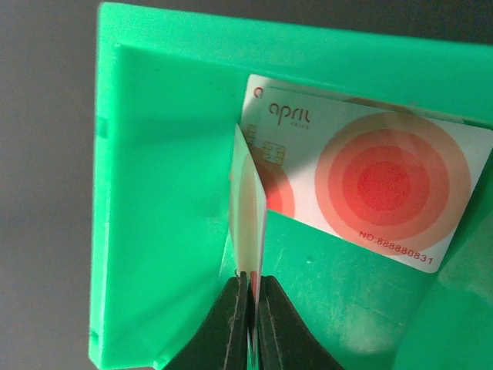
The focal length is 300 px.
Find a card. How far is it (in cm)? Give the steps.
Location: (380, 177)
Edges: (339, 236), (372, 106)
Size in the image = √((372 - 339)² + (236 - 106)²) = 134 px
True size ≈ 5.5 cm
Depth = focal length · true size / size in the image = 300 · 5.5 / 134 = 12.3 cm
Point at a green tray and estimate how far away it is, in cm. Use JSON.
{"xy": [175, 69], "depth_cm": 10.1}
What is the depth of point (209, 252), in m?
0.165
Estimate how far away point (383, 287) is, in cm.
13.0
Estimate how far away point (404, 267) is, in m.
0.123
